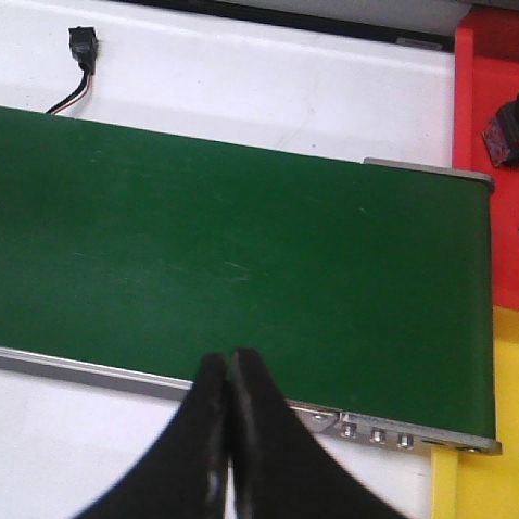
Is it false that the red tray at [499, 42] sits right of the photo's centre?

No.

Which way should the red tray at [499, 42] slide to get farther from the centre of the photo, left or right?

Right.

